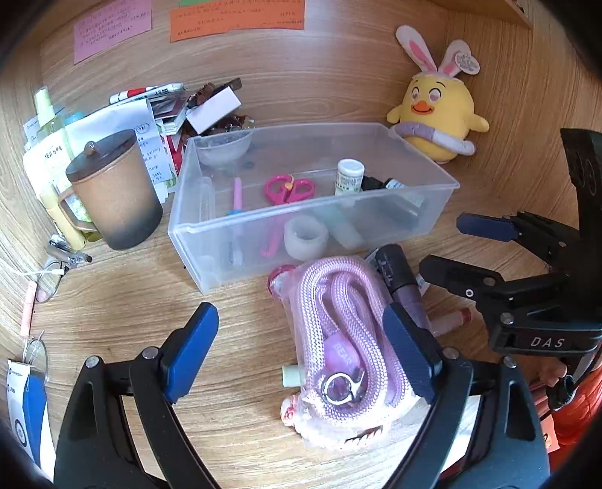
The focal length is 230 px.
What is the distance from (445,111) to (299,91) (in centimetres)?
25.0

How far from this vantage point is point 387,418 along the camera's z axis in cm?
9.5

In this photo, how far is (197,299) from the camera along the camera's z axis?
0.595ft

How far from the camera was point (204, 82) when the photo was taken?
0.27 metres

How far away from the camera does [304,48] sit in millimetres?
277

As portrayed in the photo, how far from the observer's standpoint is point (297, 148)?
0.918ft

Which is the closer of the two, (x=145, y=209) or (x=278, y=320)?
(x=278, y=320)

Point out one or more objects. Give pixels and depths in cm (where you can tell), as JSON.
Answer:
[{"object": "pink pen", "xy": [237, 199], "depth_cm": 25.5}, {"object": "tape roll", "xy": [306, 238], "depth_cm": 17.8}, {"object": "bagged pink cord", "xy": [339, 331]}, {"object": "white bottle", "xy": [349, 177], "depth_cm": 22.9}, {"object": "clear plastic bin", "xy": [433, 222]}, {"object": "brown lidded mug", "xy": [113, 188], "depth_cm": 16.0}]

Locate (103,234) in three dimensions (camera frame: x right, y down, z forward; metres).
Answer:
(-0.219, -0.010, 0.188)

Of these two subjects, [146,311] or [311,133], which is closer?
[146,311]

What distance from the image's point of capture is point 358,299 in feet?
0.50

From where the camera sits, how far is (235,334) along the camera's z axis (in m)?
0.16

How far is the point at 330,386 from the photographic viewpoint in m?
0.10

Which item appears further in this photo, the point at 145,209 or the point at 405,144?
the point at 405,144

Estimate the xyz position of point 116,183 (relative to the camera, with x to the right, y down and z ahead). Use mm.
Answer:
(-172, -56, 160)

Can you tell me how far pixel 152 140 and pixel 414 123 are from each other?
0.39 metres

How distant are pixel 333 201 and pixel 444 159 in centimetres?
32.5

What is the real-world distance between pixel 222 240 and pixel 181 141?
0.696ft
